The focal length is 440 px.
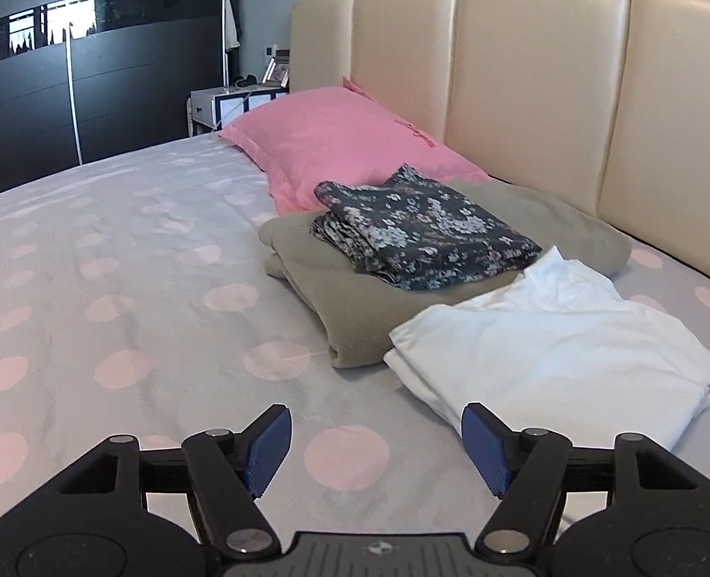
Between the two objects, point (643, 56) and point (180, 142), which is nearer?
point (643, 56)

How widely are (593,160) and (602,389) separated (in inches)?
26.26

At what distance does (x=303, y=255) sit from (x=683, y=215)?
72.8cm

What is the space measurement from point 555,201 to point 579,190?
21.7cm

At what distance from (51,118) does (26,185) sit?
99.2 cm

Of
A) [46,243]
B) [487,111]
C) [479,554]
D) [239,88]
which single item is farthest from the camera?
[239,88]

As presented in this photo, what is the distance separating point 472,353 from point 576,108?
72.4 cm

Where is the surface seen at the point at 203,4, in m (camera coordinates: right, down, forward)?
(-0.902, -1.659, 2.060)

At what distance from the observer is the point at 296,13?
158.4 cm

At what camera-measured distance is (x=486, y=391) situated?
359 millimetres

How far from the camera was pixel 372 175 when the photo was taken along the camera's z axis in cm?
85.4

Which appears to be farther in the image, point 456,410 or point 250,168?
point 250,168

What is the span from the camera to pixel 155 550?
5.2 cm

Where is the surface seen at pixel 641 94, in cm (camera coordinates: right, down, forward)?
(56.2, -39.7, 67.3)

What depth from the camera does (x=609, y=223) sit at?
83.5 cm

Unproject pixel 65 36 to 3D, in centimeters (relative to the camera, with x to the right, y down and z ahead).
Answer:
(-155.9, -135.2, 165.9)

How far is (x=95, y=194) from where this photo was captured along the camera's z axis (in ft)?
3.35

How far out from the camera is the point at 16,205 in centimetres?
101.1

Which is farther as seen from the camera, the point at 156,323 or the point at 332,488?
the point at 156,323

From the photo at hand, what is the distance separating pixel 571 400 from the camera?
1.115 ft

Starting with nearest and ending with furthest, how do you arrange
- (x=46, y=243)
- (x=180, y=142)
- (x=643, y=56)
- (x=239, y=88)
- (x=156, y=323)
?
(x=156, y=323) < (x=643, y=56) < (x=46, y=243) < (x=180, y=142) < (x=239, y=88)

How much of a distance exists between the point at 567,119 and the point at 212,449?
990mm

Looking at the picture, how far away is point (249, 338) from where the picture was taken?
505 mm
